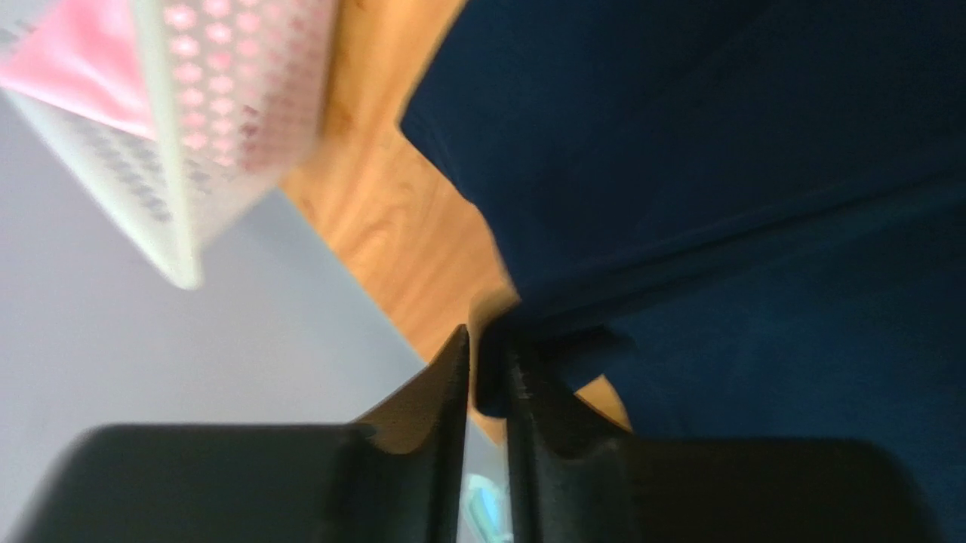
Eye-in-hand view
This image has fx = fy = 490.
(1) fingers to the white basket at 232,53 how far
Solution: 0.14 m
